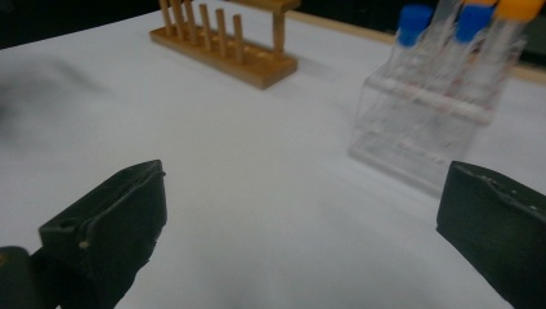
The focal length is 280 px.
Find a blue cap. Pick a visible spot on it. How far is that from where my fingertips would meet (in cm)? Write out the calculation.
Where the fingertips would meet: pixel (294, 170), depth ≈ 11.2 cm
Blue cap: pixel (477, 14), depth ≈ 16.7 cm
Forward = object depth − fingertip depth = 16.7 − 11.2 = 5.5 cm
Right of the fingertips ≈ 11.4 cm
Down from the fingertips ≈ -9.0 cm
Distance = √(forward² + right² + down²) = √(5.5² + 11.4² + (-9.0)²) = 15.5 cm
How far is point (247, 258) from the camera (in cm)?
17.5
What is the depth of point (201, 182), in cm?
22.3
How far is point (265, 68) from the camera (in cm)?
33.3
